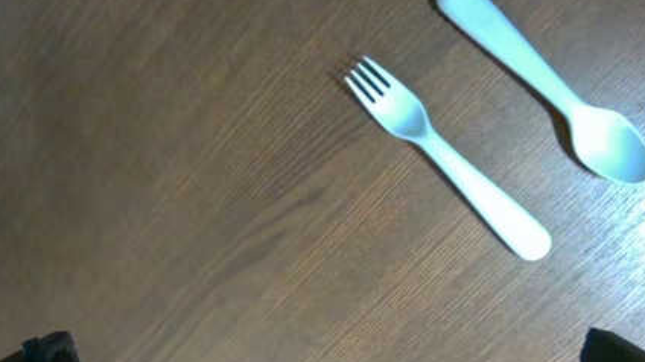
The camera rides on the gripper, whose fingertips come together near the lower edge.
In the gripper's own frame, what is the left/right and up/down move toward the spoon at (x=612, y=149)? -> 16.9 cm to the right; 3.1 cm down.
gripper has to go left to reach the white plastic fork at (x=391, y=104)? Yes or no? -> No.
